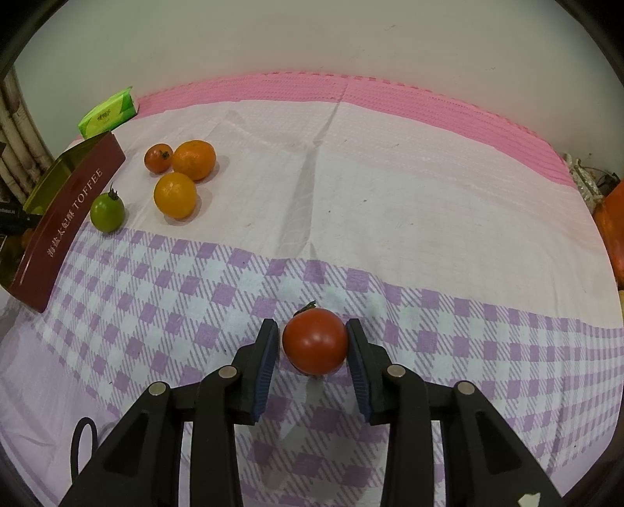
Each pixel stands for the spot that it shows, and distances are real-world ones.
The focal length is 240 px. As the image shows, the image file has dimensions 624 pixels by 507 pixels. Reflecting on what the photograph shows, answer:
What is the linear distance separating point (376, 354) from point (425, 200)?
0.460 feet

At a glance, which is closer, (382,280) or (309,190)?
(382,280)

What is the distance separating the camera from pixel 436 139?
22.7 centimetres

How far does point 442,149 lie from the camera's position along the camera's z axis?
216mm

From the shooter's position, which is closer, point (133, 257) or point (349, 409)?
point (349, 409)

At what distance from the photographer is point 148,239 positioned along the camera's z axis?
160 mm

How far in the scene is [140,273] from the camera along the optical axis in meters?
0.145

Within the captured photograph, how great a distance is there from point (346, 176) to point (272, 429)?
0.183m

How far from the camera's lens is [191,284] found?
14.1 centimetres

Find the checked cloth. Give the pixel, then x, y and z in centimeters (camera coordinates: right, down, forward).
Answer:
(468, 332), at (9.9, 4.2, 12.2)

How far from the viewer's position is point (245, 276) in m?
0.143

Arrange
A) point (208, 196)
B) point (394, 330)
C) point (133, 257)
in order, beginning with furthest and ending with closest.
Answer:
point (208, 196) → point (133, 257) → point (394, 330)

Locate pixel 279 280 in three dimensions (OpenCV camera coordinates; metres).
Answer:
(-0.018, 0.009, 0.138)

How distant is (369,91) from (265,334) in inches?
14.50

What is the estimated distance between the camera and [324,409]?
10.2cm

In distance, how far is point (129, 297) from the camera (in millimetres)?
135

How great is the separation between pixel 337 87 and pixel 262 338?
1.207ft

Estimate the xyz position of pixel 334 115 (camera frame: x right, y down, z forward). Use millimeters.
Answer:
(29, -177, 245)

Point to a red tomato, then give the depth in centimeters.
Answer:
(315, 340), 9.8 centimeters
